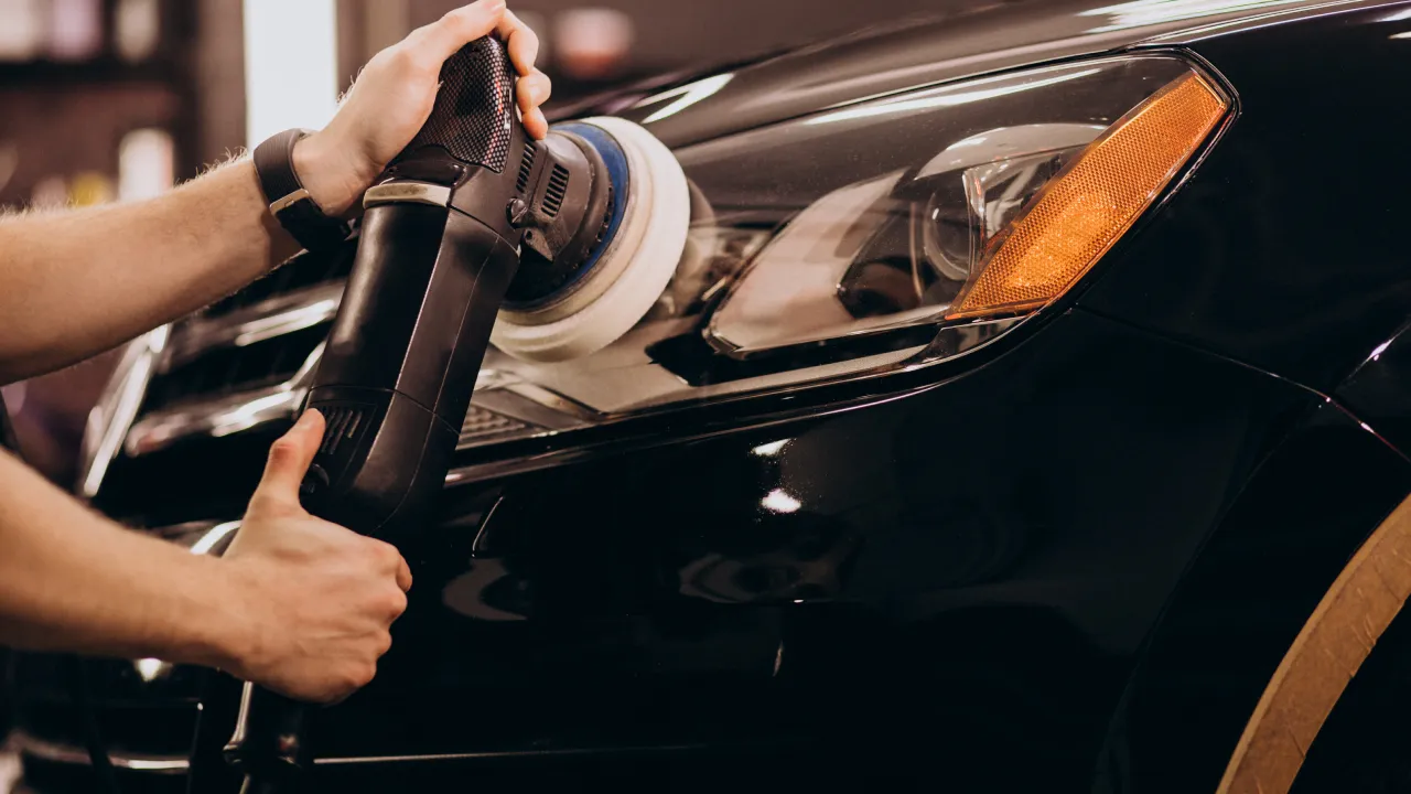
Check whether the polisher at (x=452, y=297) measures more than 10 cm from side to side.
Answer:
yes
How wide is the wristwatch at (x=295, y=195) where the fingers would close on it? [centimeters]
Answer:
2.9 cm
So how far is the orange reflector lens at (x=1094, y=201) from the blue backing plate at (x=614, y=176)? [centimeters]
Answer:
33.4 cm
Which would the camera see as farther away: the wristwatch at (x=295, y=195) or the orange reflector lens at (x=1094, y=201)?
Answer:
the wristwatch
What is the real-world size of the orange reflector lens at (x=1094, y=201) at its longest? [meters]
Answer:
0.213 m
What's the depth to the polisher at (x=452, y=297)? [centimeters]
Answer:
116.5 cm
